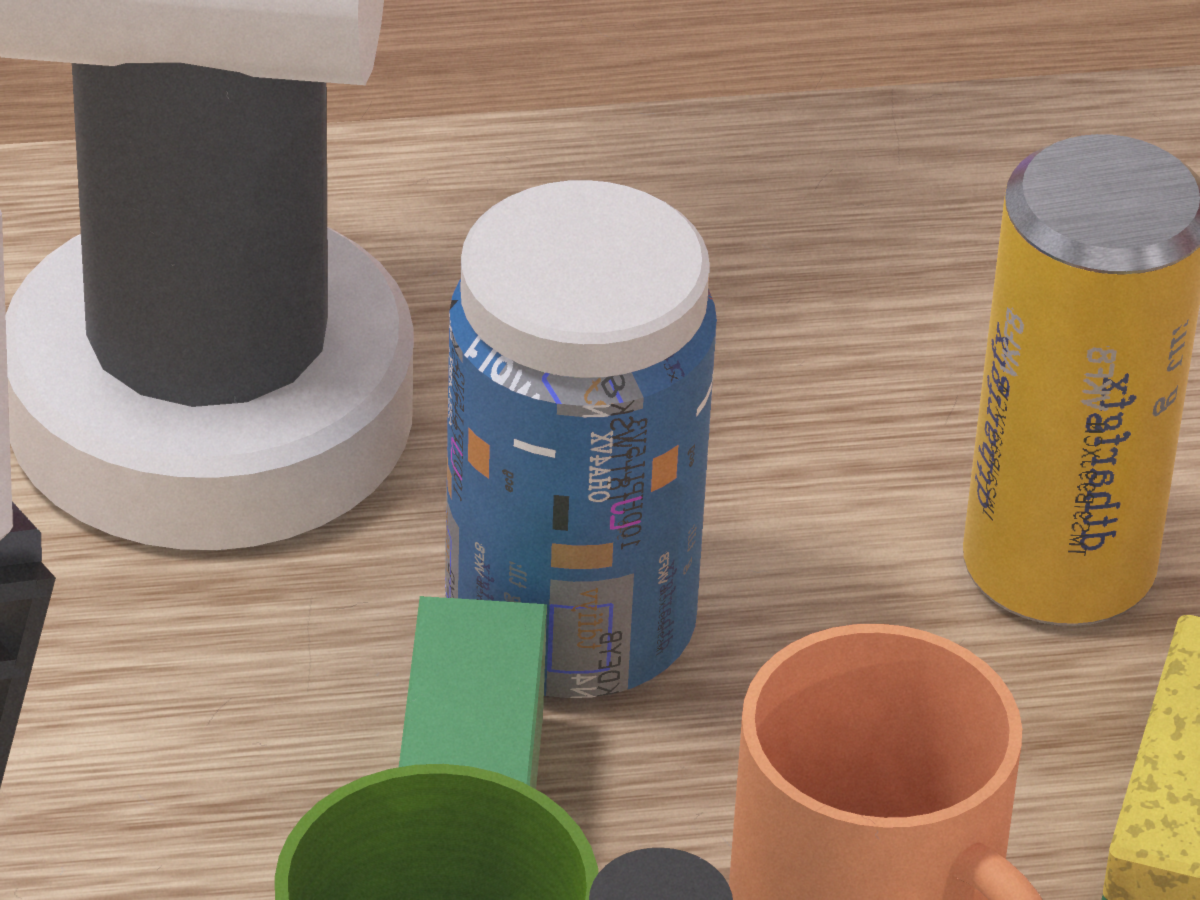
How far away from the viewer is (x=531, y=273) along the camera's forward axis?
46.90 inches

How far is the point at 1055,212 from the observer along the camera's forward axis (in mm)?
1209

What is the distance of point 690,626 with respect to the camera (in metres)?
1.27

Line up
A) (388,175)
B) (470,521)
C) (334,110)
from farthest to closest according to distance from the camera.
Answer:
(334,110)
(388,175)
(470,521)

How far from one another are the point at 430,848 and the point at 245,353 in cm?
21.4

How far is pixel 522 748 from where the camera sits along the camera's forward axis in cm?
119.3

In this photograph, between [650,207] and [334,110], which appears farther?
[334,110]

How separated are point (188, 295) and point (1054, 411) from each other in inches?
9.03

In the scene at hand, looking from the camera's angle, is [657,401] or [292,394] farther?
[292,394]

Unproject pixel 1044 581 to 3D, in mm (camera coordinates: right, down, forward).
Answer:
(118, 35, 1276)

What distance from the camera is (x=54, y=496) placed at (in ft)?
4.28

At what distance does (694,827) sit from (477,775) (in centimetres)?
14.8

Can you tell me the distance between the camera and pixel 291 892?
1.08 meters

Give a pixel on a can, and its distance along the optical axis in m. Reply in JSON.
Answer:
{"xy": [1084, 378], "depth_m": 1.225}

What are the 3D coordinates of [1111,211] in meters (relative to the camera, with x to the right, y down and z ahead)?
(0.129, -0.060, 1.210)

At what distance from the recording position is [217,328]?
1.27m

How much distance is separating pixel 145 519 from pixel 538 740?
13.3 cm

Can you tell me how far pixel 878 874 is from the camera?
111.6cm
